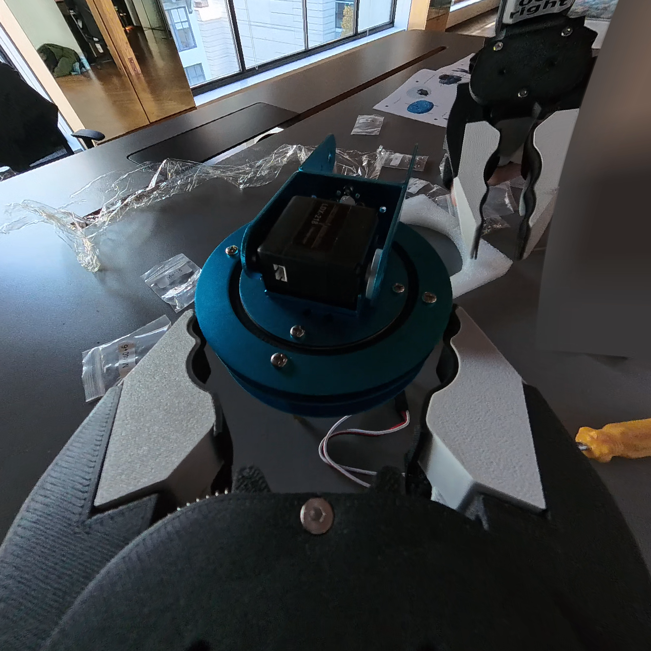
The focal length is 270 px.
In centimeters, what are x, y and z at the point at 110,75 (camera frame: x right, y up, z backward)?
(-162.8, 188.9, -206.6)

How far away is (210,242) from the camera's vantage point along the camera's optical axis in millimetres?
264

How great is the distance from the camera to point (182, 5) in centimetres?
266.8

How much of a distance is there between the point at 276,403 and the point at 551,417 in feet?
0.292

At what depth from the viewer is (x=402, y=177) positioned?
32.8cm

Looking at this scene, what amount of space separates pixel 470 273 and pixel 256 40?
15.254ft

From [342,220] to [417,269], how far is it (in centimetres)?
4.4

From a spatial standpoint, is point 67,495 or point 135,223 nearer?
point 67,495

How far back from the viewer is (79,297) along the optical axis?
22.6cm

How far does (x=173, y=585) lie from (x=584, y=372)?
0.240 meters

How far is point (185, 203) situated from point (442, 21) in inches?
275.88

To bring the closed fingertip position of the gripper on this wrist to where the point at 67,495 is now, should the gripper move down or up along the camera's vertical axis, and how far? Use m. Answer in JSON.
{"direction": "down", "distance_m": 0.050}

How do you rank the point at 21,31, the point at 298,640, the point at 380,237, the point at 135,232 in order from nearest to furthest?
the point at 298,640 < the point at 380,237 < the point at 135,232 < the point at 21,31

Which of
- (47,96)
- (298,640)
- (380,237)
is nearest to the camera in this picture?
(298,640)

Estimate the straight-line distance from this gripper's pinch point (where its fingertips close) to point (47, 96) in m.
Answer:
3.238

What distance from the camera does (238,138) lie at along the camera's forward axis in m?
0.398

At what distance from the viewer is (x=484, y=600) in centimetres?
4.1

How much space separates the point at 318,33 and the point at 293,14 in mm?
591

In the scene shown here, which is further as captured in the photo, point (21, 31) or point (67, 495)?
point (21, 31)

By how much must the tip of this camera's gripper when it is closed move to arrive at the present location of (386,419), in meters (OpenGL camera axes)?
(0.038, -0.072, -0.014)

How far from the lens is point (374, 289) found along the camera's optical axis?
105 millimetres

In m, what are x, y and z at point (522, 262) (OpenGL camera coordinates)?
(0.174, 0.056, -0.242)

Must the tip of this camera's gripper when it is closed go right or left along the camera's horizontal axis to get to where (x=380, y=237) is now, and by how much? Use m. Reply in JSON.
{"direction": "right", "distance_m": 0.027}

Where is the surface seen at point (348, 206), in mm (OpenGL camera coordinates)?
(10, 51, -117)

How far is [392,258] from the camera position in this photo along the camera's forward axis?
0.136 metres

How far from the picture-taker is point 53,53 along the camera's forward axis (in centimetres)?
184.4
